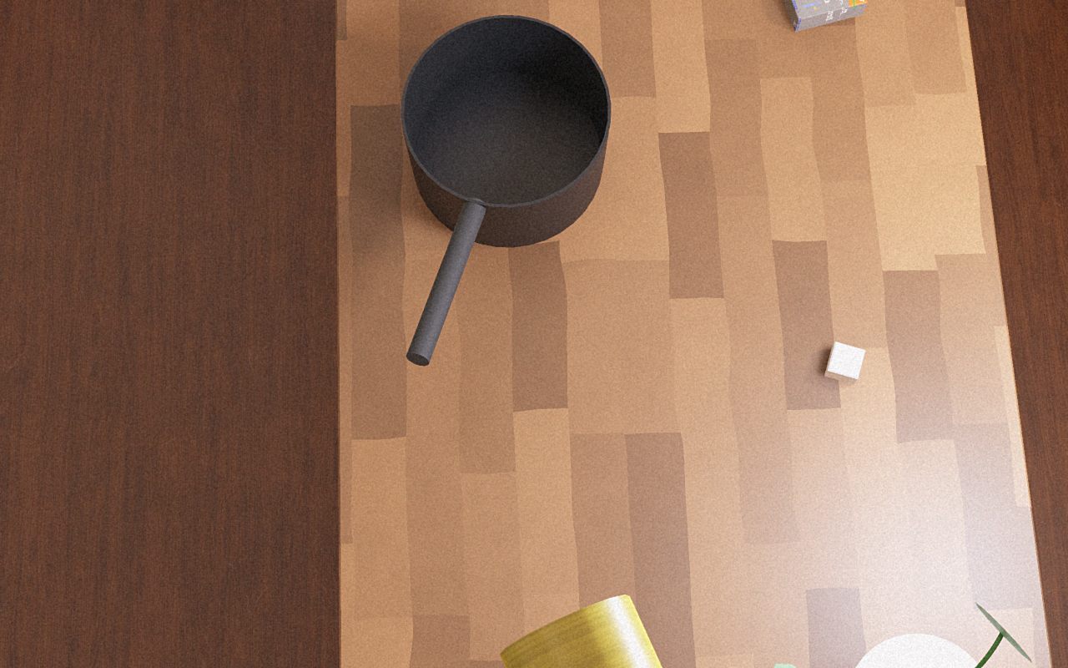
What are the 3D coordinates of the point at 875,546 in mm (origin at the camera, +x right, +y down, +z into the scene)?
(322, 200, 1587)

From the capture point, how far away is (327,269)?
2641 millimetres

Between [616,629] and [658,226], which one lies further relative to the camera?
[658,226]

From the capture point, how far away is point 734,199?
169.2 centimetres

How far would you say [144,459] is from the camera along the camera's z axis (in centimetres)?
255.0

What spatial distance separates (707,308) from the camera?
1658 mm

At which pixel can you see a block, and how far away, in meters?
(844, 362), 1.618 meters

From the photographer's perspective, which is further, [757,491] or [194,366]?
[194,366]

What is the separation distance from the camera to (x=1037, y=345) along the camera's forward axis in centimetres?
260.2

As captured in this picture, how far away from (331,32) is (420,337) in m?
1.380

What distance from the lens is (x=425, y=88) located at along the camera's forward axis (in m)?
1.665

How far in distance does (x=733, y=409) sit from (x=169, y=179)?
1.351 metres

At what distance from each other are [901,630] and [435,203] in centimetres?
60.0

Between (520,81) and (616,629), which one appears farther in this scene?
(520,81)

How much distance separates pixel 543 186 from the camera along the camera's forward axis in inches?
66.63

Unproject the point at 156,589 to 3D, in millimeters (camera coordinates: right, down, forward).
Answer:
(-559, 377, 2491)

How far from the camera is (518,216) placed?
1.594 m

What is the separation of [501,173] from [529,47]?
128mm
